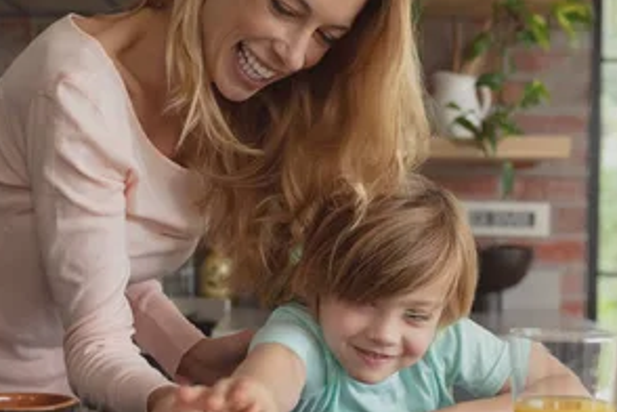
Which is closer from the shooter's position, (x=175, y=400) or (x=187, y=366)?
(x=175, y=400)

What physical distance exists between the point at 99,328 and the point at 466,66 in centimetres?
236

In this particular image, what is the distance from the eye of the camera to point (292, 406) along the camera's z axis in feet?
4.65

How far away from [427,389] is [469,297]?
12cm

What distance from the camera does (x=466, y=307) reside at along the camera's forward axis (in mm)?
1556

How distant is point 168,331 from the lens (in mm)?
1630

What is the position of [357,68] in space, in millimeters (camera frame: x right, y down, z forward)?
(57, -160, 1537)

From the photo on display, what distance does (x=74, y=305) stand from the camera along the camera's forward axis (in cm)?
129

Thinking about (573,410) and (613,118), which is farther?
(613,118)

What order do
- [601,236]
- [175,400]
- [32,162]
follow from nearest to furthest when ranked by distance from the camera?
[175,400] < [32,162] < [601,236]

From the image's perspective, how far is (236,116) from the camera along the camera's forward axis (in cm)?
160

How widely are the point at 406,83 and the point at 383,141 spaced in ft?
0.24

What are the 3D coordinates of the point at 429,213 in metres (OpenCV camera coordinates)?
(0.14, 0.01, 1.52)

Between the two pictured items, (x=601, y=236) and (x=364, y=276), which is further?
(x=601, y=236)

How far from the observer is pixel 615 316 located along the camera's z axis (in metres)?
4.63

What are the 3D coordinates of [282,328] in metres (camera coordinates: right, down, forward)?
(-0.03, 0.14, 1.47)

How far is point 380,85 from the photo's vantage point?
1.52 meters

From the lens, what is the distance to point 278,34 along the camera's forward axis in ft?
4.51

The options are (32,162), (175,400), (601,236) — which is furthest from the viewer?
(601,236)

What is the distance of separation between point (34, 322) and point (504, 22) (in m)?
2.27

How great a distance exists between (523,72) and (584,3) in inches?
10.8

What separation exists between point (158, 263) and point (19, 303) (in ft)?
0.57

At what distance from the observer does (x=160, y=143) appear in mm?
1507
